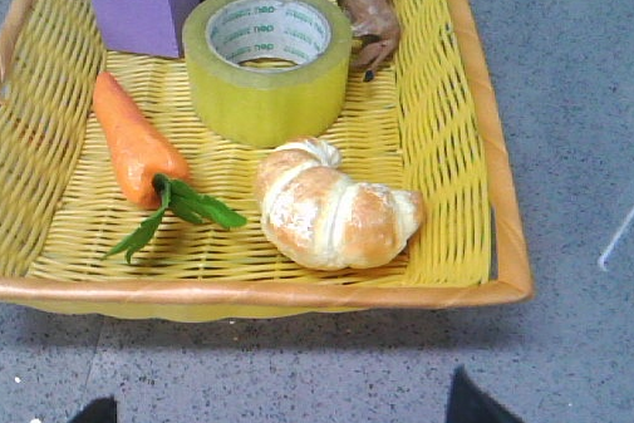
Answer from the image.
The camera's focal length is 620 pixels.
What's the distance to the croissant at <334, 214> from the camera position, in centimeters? It's roughly 31.3 cm from the lens.
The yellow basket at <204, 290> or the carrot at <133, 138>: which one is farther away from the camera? The carrot lies farther out.
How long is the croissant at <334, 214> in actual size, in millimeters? 89 mm end to end.
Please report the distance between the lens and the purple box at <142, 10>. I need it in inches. 17.0 in.
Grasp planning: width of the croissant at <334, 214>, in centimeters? Around 5.2 cm across.
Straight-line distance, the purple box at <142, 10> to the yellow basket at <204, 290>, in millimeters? 260 mm
